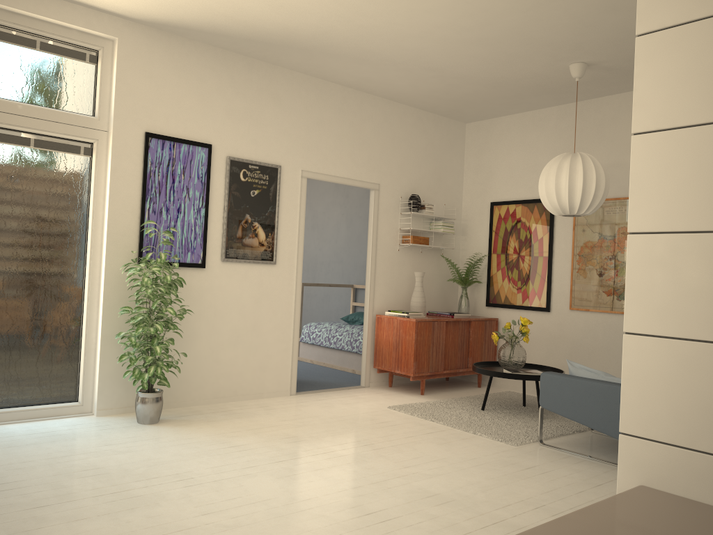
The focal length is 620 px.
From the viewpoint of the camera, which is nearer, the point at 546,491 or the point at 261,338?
the point at 546,491

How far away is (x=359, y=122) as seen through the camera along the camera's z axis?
601 cm

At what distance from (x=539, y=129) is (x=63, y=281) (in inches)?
183

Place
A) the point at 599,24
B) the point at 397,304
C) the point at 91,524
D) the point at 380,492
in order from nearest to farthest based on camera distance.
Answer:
the point at 91,524 → the point at 380,492 → the point at 599,24 → the point at 397,304

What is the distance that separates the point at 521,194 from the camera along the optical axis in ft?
21.1

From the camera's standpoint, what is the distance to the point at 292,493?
3.10 metres

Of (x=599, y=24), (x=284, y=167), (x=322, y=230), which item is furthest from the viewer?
(x=322, y=230)

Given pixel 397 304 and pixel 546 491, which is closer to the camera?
pixel 546 491

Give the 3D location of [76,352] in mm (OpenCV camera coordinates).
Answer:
(-2021, 644, 4463)

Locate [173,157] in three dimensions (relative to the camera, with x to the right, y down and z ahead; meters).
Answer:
(-1.41, -0.82, 4.77)

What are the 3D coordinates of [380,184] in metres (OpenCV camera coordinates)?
(0.24, -0.79, 6.21)

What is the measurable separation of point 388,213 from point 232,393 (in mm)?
2372

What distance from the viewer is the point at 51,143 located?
433cm

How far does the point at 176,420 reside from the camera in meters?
4.45

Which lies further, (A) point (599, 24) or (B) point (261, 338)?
(B) point (261, 338)

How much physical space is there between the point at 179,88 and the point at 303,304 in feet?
16.1

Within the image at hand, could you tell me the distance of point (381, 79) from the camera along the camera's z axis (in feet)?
18.5

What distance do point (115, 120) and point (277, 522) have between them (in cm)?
314

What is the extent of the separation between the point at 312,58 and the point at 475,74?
1414mm

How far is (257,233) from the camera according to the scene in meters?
5.27

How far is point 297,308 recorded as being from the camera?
5.56 m

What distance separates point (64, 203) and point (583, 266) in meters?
4.50

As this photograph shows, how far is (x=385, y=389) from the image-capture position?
610 centimetres
